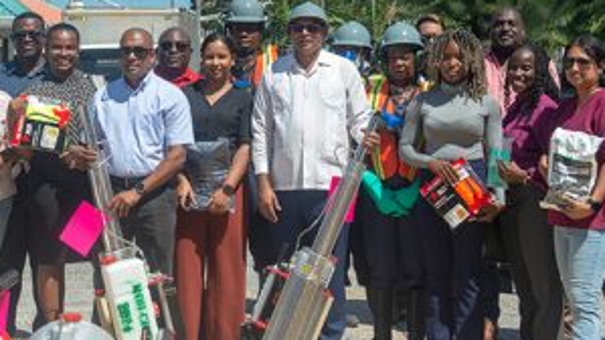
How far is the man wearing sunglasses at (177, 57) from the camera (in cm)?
656.6
